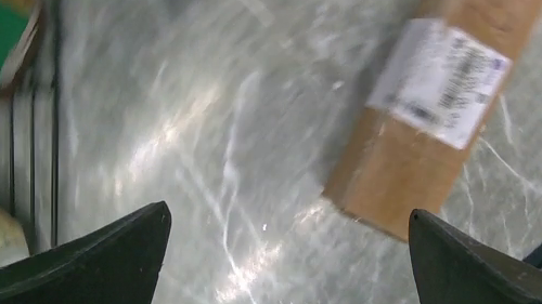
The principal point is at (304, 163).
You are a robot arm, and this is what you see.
Give the white printed label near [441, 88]'s location relative to the fingertip point as (x, y, z) in cm; axes follow the camera with x right, y down, z forward. -> (10.6, -7.3, 16.0)
